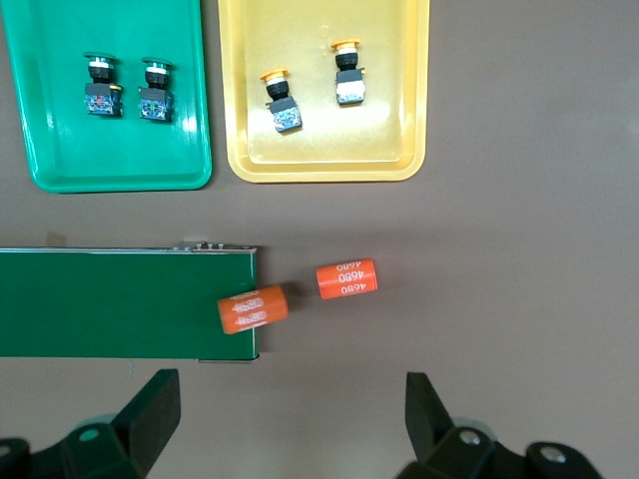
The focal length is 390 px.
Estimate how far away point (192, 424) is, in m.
0.626
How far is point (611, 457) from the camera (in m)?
0.629
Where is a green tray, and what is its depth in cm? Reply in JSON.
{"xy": [78, 152], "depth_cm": 54.5}
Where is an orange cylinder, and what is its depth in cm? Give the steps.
Position in the image: (250, 309)
Edge pixels: (221, 318), (286, 299)
Span in the image = sqrt((286 - 221)**2 + (318 - 299)**2) = 68 px
Physical span ~ 8.6 cm
Distance = focal length * physical span / span in the image = 390 * 8.6 / 68 = 49.3 cm
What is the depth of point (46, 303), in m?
0.514
